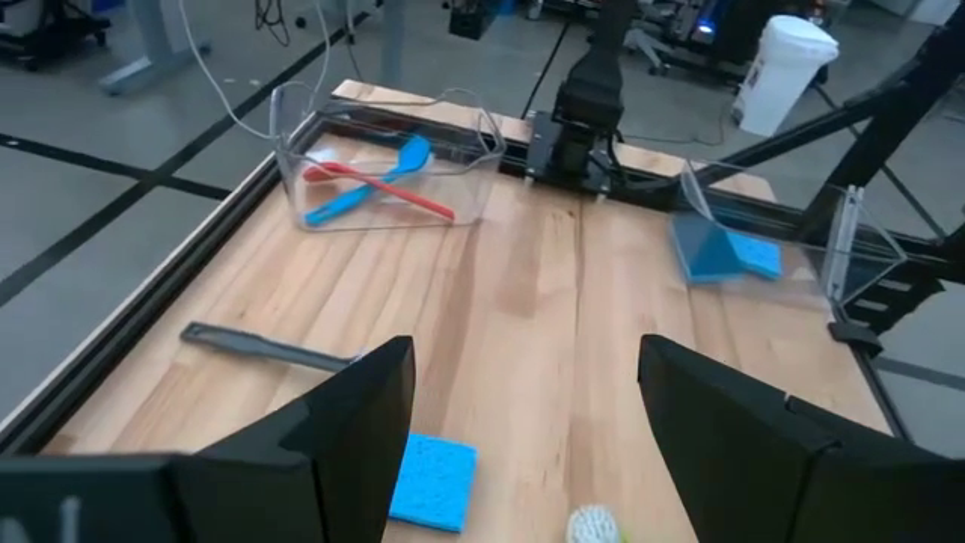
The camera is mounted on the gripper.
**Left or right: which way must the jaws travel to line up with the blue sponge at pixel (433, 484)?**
left

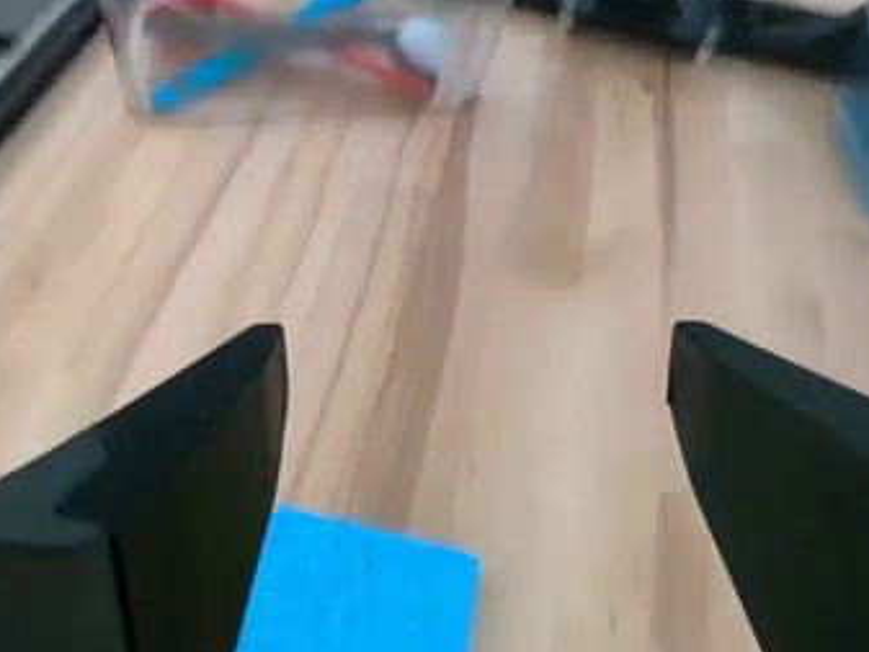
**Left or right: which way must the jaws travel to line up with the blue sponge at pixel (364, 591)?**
left

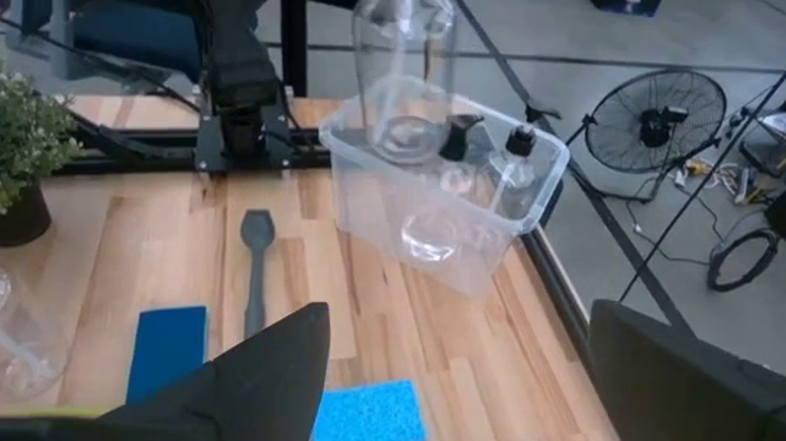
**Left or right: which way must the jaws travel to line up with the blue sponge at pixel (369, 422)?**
left

